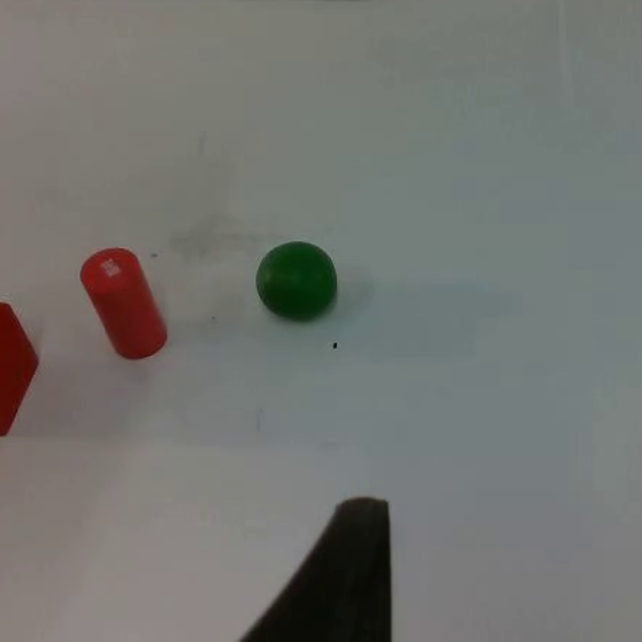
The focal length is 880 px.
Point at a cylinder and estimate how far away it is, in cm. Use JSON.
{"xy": [125, 302], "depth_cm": 44.5}
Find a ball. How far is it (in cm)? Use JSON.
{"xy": [295, 278], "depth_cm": 47.4}
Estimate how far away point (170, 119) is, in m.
0.617
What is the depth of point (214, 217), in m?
0.554
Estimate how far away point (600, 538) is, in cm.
41.4
